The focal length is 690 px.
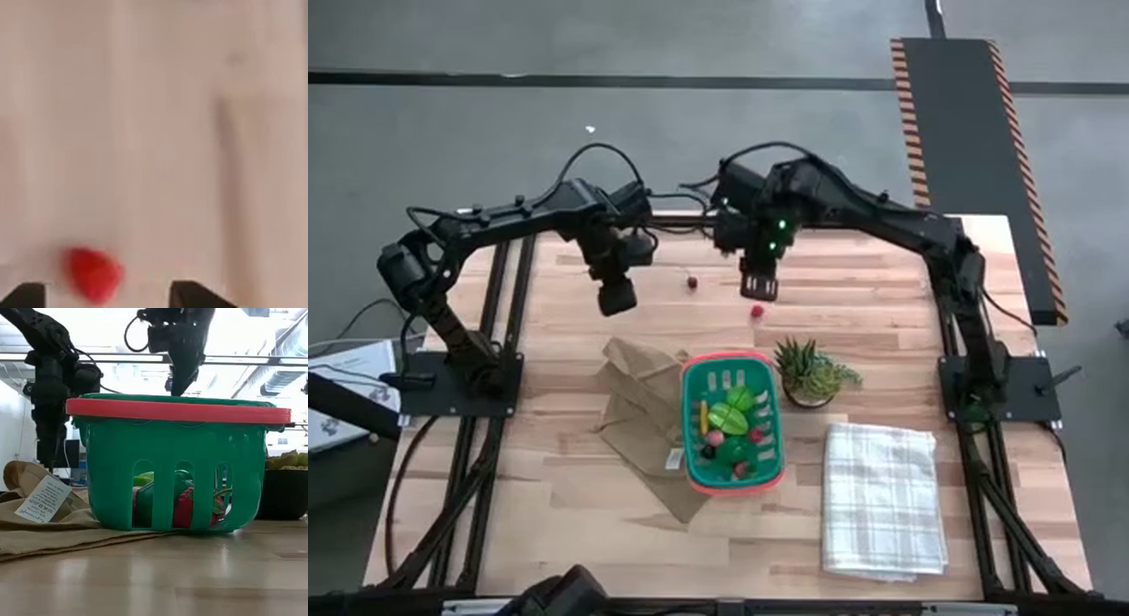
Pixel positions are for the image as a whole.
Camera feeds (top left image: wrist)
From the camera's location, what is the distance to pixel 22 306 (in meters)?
0.093

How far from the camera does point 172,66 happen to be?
312 mm

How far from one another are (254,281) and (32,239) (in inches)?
4.05

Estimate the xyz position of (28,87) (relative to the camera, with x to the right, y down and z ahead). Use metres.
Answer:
(-0.056, -0.029, 0.301)

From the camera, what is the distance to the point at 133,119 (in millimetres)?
309

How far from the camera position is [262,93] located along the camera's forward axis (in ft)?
1.046

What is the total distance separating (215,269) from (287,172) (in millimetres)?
54

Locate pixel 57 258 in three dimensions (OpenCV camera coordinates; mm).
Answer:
(-44, 47, 304)

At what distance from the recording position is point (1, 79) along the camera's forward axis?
29.9cm

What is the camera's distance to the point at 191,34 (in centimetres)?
31.3

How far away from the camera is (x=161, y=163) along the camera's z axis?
12.26 inches

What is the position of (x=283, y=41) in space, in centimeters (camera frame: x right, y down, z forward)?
(5.6, -5.0, 32.0)

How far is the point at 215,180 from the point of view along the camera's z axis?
1.036ft

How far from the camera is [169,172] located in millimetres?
312

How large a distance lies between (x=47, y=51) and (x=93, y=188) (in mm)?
64
